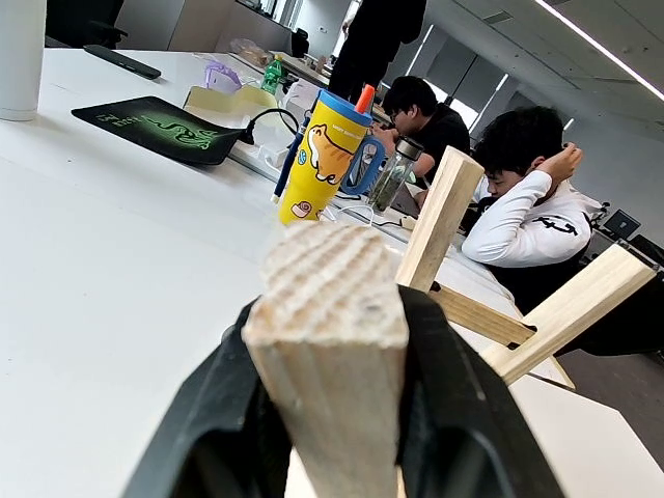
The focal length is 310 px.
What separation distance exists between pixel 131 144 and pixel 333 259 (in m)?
0.59

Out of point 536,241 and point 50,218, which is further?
point 536,241

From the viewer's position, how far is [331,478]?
0.07 meters

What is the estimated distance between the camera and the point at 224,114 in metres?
0.80

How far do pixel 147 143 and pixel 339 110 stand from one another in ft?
1.12

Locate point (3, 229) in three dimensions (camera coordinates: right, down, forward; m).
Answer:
(-0.308, -0.039, 0.286)

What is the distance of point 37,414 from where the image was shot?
0.632 ft

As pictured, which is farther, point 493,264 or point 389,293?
point 493,264

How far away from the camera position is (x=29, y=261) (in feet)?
0.89

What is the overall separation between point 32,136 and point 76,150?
0.05 meters

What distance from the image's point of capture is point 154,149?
52.9cm

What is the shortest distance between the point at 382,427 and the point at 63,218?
0.40 m

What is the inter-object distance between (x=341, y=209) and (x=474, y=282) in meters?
0.34

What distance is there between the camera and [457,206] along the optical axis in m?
0.20

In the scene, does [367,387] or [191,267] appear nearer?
[367,387]

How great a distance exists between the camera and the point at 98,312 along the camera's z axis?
0.26 metres

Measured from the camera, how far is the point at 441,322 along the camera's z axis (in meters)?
0.07

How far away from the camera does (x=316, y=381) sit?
0.196 feet

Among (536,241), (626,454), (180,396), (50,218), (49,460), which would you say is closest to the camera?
(180,396)

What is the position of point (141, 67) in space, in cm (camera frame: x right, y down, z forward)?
(-51.0, -52.7, 81.3)

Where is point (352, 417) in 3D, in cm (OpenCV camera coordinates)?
(0.3, 3.0, 6.4)

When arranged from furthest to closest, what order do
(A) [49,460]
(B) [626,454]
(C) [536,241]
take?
(C) [536,241], (B) [626,454], (A) [49,460]

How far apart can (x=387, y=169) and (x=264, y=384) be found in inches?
30.96
